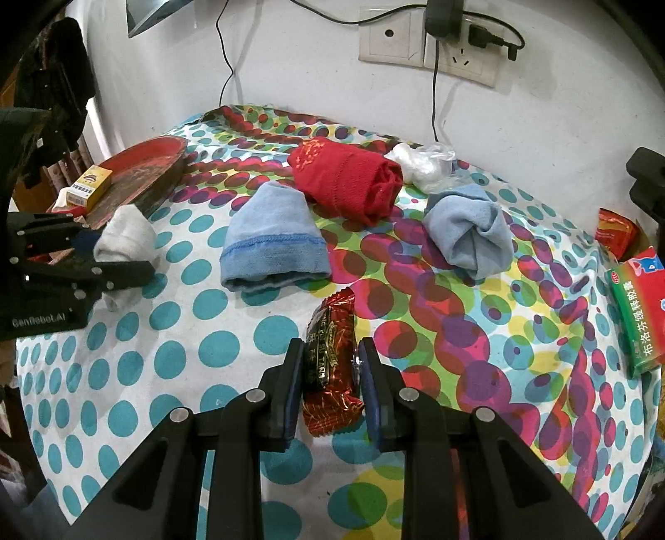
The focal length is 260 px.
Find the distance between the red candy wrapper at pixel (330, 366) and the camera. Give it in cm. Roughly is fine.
10
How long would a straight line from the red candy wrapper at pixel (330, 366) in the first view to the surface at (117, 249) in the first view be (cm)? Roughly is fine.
16
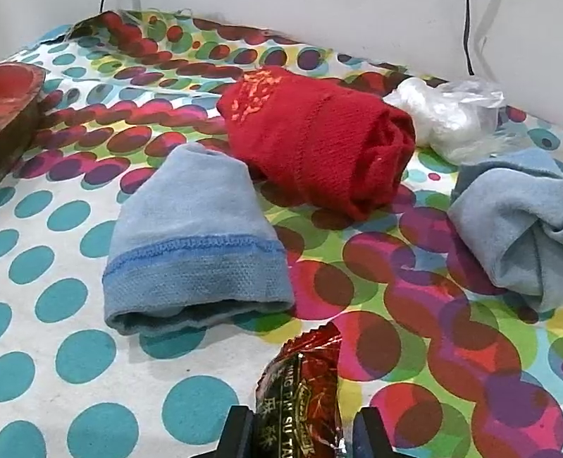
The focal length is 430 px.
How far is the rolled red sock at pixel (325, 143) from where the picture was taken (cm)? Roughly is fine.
18
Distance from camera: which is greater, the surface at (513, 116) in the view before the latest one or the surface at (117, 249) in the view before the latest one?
surface at (513, 116) in the view before the latest one
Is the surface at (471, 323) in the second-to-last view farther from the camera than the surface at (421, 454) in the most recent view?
yep
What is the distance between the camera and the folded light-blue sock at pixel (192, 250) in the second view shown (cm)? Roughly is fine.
13
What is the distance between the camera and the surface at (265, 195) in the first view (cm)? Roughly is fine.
15
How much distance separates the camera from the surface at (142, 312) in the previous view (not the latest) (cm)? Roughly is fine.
14
